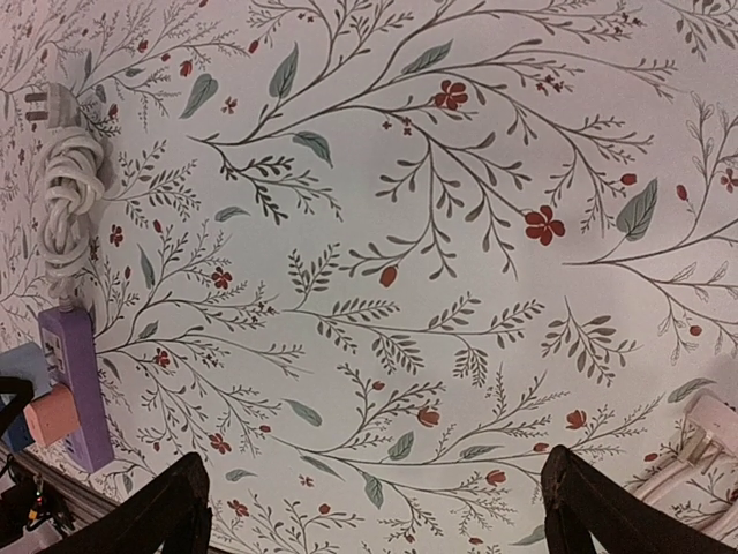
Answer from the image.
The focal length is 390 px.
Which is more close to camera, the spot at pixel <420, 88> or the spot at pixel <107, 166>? The spot at pixel <420, 88> is closer.
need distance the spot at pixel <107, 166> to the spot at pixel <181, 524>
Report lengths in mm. The distance is about 263 millimetres.
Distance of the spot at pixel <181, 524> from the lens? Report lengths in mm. About 78 millimetres.
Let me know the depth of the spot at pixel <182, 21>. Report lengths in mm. Maybe 206 millimetres.
